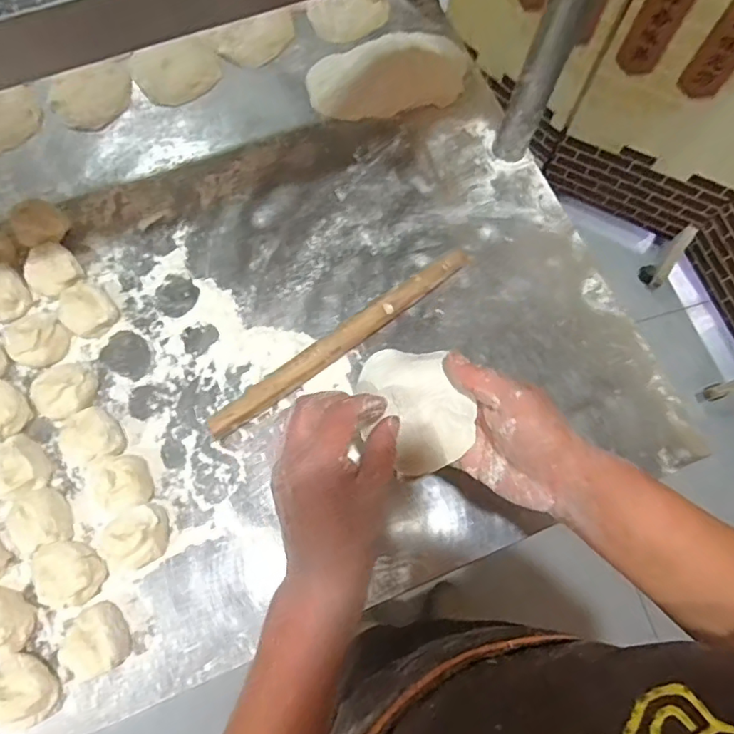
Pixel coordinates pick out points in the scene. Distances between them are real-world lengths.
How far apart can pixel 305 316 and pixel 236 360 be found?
0.082 m

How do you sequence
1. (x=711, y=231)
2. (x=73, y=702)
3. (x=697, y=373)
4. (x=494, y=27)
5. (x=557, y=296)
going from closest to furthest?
(x=73, y=702) < (x=557, y=296) < (x=494, y=27) < (x=711, y=231) < (x=697, y=373)

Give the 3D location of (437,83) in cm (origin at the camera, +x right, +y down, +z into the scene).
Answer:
(8.2, -32.8, 63.5)

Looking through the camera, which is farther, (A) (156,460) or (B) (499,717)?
(A) (156,460)

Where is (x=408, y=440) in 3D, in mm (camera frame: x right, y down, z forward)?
(31, 55, 407)

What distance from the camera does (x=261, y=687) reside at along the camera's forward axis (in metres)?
0.294

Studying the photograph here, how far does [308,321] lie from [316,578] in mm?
301

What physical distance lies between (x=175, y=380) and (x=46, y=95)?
1.183 ft

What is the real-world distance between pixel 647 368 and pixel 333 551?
407 millimetres

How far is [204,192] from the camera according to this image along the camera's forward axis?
23.63 inches

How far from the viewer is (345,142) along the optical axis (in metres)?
0.634

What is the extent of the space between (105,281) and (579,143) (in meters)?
1.111

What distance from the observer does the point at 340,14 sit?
2.169ft

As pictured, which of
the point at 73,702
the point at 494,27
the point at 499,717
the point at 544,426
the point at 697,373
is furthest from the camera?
the point at 697,373

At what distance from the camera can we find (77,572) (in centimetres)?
45.0

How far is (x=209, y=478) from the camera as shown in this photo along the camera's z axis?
0.510 meters

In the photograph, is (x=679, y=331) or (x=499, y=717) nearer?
(x=499, y=717)

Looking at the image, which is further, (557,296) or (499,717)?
(557,296)

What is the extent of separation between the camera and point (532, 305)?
57.7 cm

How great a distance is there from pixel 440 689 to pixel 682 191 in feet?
4.189

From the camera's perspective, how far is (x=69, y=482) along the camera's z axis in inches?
19.92

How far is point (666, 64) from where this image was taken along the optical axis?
98.9 cm

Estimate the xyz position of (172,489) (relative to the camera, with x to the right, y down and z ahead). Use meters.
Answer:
(-0.179, 0.112, 0.505)
